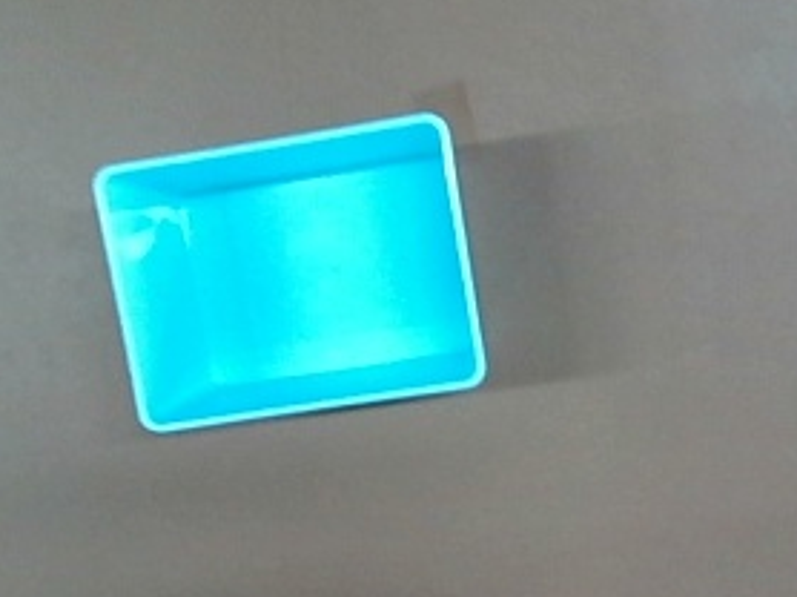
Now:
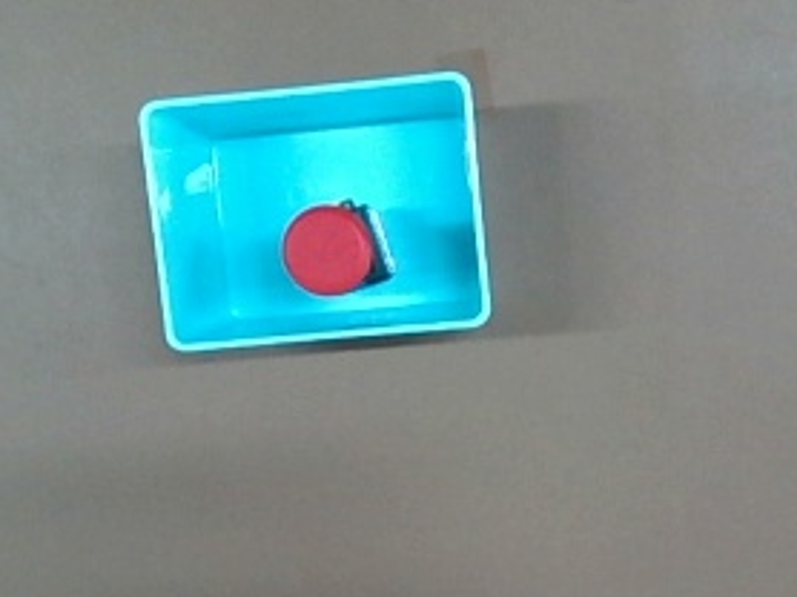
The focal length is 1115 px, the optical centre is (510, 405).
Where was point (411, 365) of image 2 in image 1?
[407, 425]
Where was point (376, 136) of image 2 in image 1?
[355, 183]
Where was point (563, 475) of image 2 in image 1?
[577, 531]
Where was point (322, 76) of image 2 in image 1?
[292, 122]
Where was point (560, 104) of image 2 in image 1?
[549, 136]
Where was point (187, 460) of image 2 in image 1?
[177, 538]
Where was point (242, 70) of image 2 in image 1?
[207, 122]
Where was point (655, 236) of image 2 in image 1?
[660, 271]
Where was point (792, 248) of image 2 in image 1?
out of view
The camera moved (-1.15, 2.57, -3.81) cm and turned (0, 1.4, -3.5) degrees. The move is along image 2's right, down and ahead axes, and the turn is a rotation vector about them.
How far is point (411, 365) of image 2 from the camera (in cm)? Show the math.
Same point in image 1: (407, 425)
Lens distortion: small
With the camera's turn undone = (407, 425) rotated by (0, -1.4, 3.5) degrees = (378, 418)
Shift in y = 418 − 365 = 53 px
Pixels from centre = 418 − 405 = 13 px
Depth = (focal length × move down − pixels from centre × move ahead) / shift = (1115 × 2.57 − 13 × (-3.81)) / 53 = (2865.55 − (-49.53)) / 53 = 2915.08 / 53 = 55.0 cm
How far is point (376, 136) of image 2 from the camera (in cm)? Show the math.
Same point in image 1: (355, 183)
Lens distortion: small
With the camera's turn undone = (355, 183) rotated by (0, -1.4, 3.5) degrees = (341, 172)
Shift in y = 172 − 136 = 36 px
Pixels from centre = 172 − 405 = -233 px
Depth = (focal length × move down − pixels from centre × move ahead) / shift = (1115 × 2.57 − (-233) × (-3.81)) / 36 = (2865.55 − 887.73) / 36 = 1977.82 / 36 = 54.9 cm
